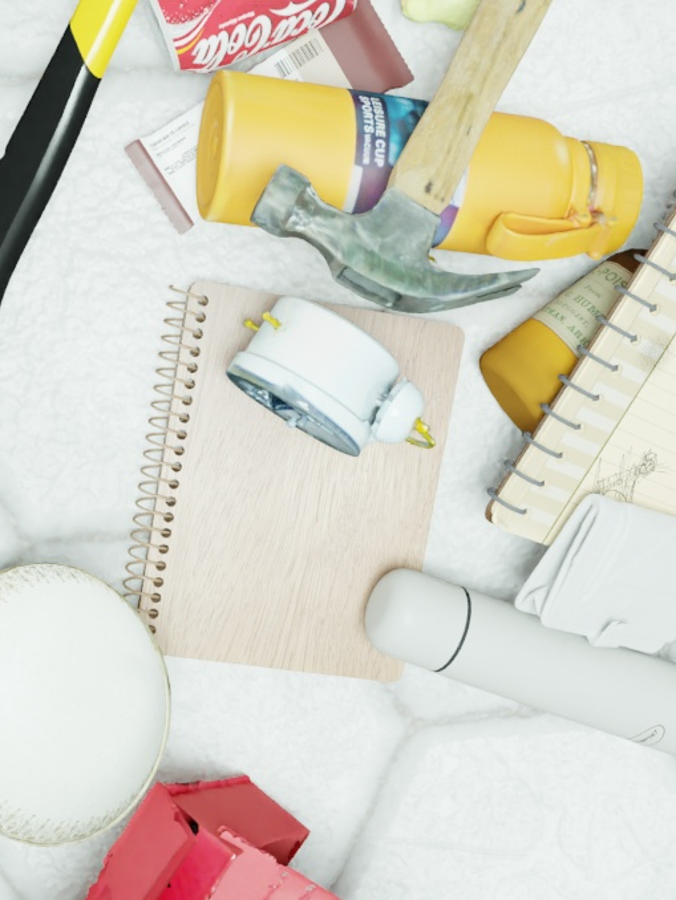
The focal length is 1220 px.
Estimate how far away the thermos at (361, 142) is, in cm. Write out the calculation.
Edge pixels: (197, 145), (642, 201)
True span parallel to the image plane ≈ 23.7 cm
Span in pixels = √((642 - 197)² + (201 - 145)²) = 449 px
Depth = focal length × true span / span in pixels = 1220 × 23.7 / 449 = 64.4 cm
